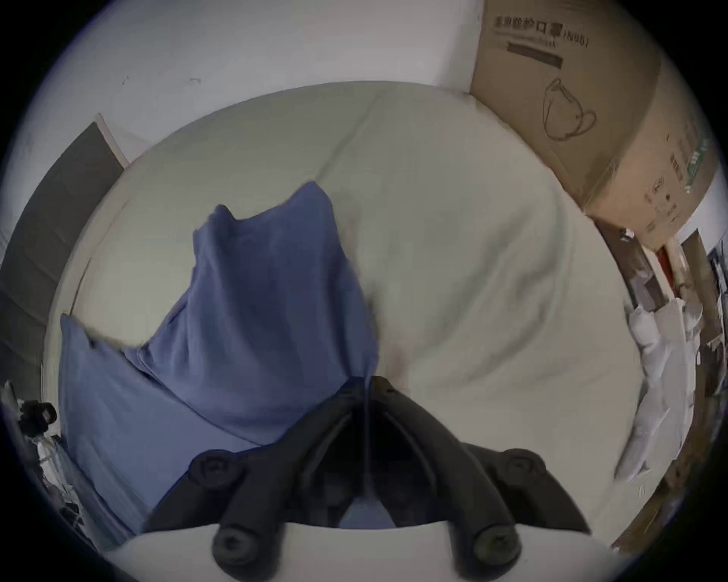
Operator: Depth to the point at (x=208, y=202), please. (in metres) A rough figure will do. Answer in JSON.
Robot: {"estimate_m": 0.20}
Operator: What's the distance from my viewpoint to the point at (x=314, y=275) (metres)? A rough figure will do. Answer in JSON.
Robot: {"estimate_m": 0.14}
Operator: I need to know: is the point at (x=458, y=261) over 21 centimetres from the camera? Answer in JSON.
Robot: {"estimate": false}
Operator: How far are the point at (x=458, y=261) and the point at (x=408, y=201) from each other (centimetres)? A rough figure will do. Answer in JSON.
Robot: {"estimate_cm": 7}
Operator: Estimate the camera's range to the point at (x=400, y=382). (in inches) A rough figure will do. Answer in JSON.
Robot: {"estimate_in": 5}
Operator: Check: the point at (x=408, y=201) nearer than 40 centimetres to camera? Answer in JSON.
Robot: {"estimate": true}
